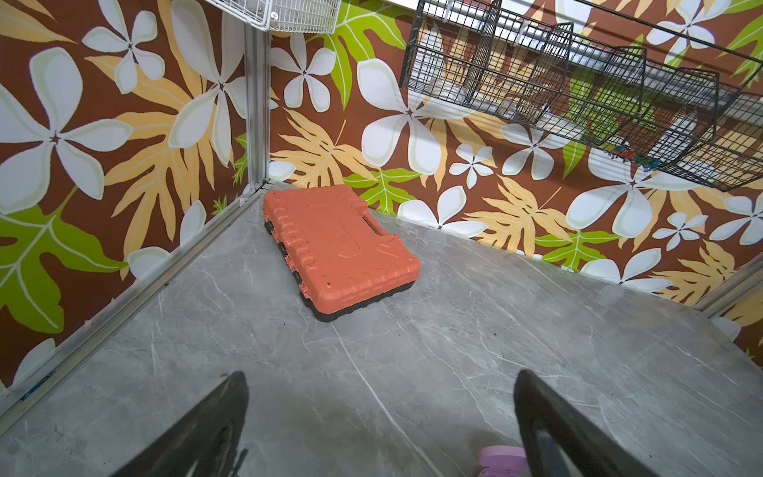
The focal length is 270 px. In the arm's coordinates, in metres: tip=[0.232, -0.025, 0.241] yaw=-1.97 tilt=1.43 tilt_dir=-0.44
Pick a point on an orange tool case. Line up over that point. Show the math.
Orange tool case: pixel (351, 264)
Going straight down, the gripper lands: below the picture
Offset right in the picture ≈ 0.008 m
Offset up in the picture ≈ 0.264 m
Picture right, in the arm's axes = (cos(yaw), sin(yaw)) = (cos(-1.97), sin(-1.97)) = (-0.389, -0.921)
Picture up, in the arm's axes = (-sin(yaw), cos(yaw)) = (0.921, -0.389)
Move = offset right × picture right + offset up × picture up = 0.008 × (-0.389, -0.921) + 0.264 × (0.921, -0.389) = (0.240, -0.110) m
Target = tip + move = (0.232, -0.025) + (0.240, -0.110) = (0.472, -0.135) m
Length of the move = √(0.240² + (-0.110)²) = 0.264 m
Lined up already (within 0.02 m)? 0.264 ≥ 0.02, so no
